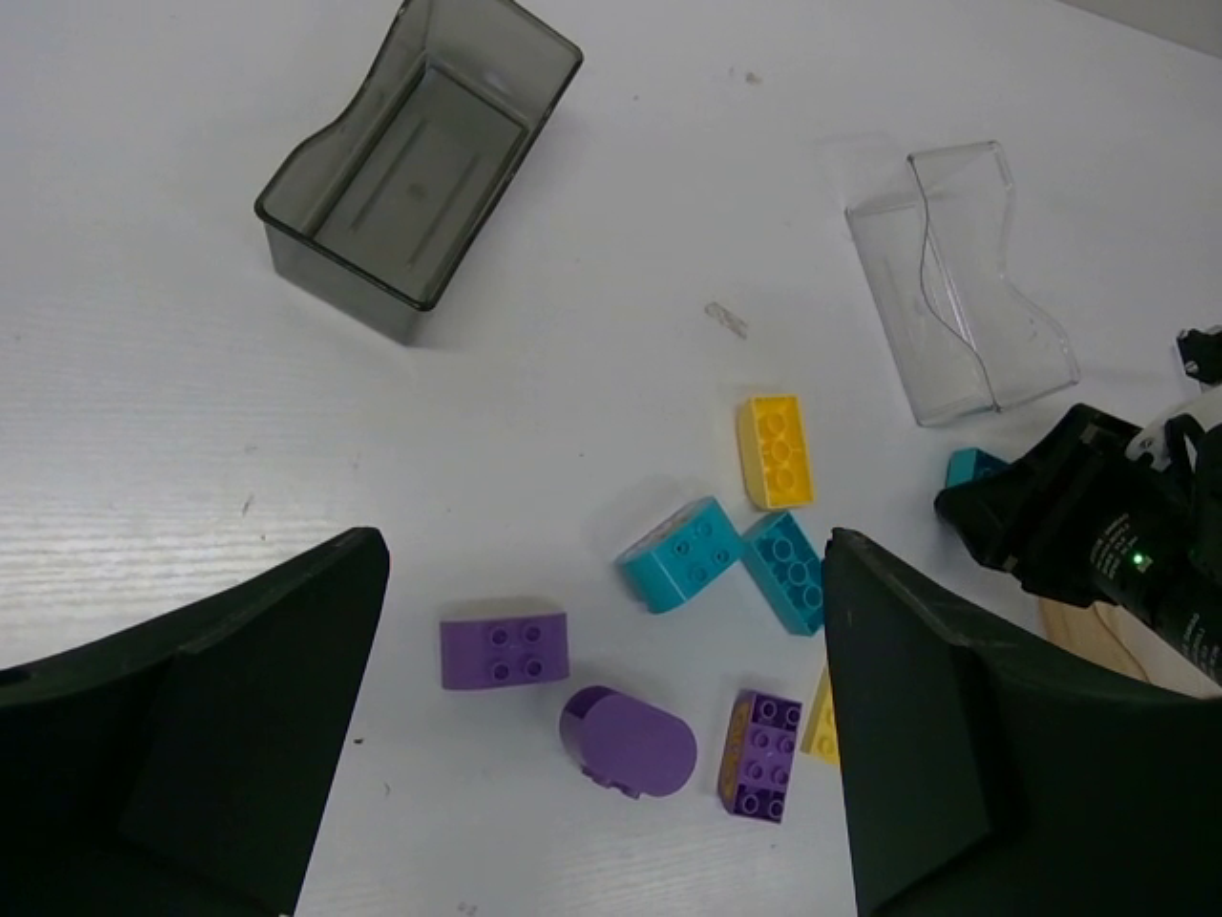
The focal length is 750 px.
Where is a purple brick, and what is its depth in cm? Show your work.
Pixel: (760, 740)
Edge pixels: (747, 817), (770, 697)
Size in the image = sqrt((770 - 747)^2 + (817 - 697)^2) = 122 px
True size ≈ 6.2 cm
Distance from the camera = focal length * true size / size in the image = 750 * 6.2 / 122 = 38.1 cm
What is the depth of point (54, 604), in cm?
30.4
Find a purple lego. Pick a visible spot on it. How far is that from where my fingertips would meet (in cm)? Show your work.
Where the fingertips would meet: at (580, 549), depth ≈ 14.9 cm
Purple lego: at (503, 650), depth ≈ 34.9 cm
Forward = object depth - fingertip depth = 34.9 - 14.9 = 20.0 cm
Right of the fingertips ≈ -4.4 cm
Down from the fingertips ≈ 6.9 cm
Straight-line distance = sqrt(forward^2 + right^2 + down^2) = sqrt(20.0^2 + (-4.4)^2 + 6.9^2) = 21.6 cm
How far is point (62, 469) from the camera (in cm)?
31.2
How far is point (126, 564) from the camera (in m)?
0.32
